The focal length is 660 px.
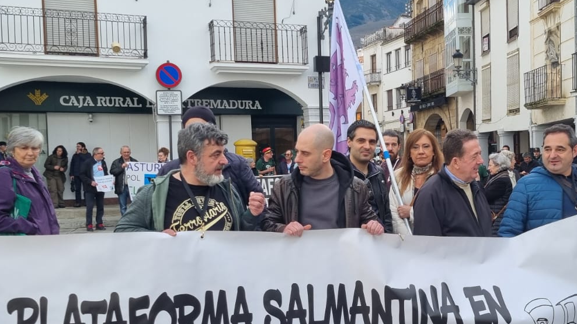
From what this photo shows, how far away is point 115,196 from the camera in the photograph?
61.5 ft

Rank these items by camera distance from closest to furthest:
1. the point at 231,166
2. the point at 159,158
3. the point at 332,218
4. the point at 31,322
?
the point at 31,322 → the point at 332,218 → the point at 231,166 → the point at 159,158

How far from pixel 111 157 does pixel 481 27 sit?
17.0m

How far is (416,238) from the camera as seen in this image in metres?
3.52

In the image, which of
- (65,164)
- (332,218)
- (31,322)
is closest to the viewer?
(31,322)

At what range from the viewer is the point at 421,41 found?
121 feet

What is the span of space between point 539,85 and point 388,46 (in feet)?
97.7

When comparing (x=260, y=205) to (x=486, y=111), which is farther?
(x=486, y=111)

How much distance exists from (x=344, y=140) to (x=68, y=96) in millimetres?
14164

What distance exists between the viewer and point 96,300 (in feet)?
10.3

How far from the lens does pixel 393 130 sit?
5.73 meters

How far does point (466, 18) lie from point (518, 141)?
21.9 ft

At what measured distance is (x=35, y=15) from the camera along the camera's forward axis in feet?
55.6

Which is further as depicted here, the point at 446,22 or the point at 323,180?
the point at 446,22

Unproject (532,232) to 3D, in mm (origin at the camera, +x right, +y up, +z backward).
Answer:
(1388, -402, -3612)

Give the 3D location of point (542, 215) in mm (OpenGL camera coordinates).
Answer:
(1498, -316, -3745)

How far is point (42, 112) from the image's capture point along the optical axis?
18330 millimetres

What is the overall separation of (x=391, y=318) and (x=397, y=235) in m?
0.44

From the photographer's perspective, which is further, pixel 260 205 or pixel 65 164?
pixel 65 164

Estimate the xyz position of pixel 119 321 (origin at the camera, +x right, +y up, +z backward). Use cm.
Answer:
(-79, -75, -313)

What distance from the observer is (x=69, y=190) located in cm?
1846

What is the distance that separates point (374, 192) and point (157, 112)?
13045 mm

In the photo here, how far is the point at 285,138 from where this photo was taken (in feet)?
67.4
